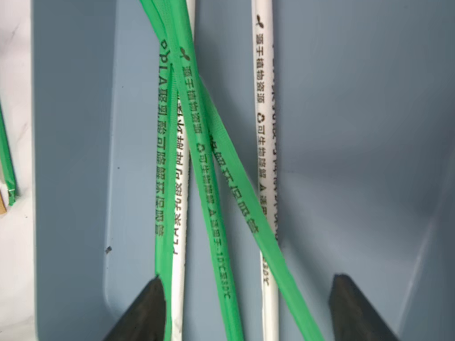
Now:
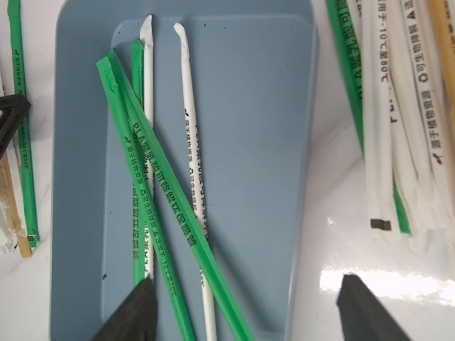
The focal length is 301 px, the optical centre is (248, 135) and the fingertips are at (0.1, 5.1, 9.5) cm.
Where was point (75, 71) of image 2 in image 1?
out of view
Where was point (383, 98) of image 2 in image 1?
out of view
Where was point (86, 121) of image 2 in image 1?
[82, 30]
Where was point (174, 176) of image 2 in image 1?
[225, 131]
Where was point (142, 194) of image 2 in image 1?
[173, 147]
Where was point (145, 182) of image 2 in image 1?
[181, 131]
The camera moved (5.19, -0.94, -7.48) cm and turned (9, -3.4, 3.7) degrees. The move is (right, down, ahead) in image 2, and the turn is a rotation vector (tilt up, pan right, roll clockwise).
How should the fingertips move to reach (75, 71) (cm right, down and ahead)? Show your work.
Match in image 1: out of view, so can't triangulate
Depth ~ 22.7 cm
Right of the camera ~ -13.0 cm
Down from the camera ~ -4.5 cm
Offset = (right, down, depth) - fingertips = (-13.0, -4.5, 22.7) - (0.1, 5.1, 9.5) = (-13.1, -9.6, 13.2) cm
Between the fingers? no
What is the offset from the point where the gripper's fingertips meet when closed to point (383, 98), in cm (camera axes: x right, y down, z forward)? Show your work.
Match in image 1: out of view, so can't triangulate
Depth ~ 15.7 cm
Right of the camera = (x - centre x) * depth / focal length = (383 - 248) * 15.7 / 301 = 7.0 cm
Down from the camera = (y - centre y) * depth / focal length = (98 - 135) * 15.7 / 301 = -1.9 cm
Offset = (right, down, depth) - fingertips = (7.0, -1.9, 15.7) - (0.1, 5.1, 9.5) = (6.9, -7.0, 6.2) cm
Between the fingers? no
